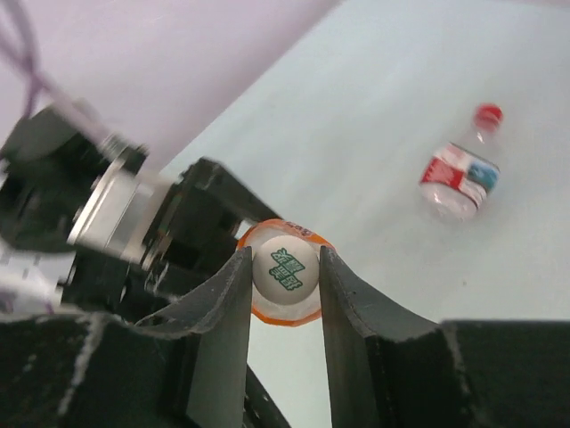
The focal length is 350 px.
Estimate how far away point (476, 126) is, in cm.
47.1
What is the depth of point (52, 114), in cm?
24.0
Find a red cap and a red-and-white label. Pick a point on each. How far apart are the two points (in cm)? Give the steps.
Red cap: at (487, 118), depth ≈ 44.5 cm
Red-and-white label: at (454, 168), depth ≈ 40.0 cm
Gap in the image plane ≈ 9.7 cm
Depth gap = 44.5 − 40.0 = 4.5 cm
Distance = √(gap in the image plane² + depth gap²) = √(9.7² + 4.5²) = 10.7 cm
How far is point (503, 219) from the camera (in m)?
0.396
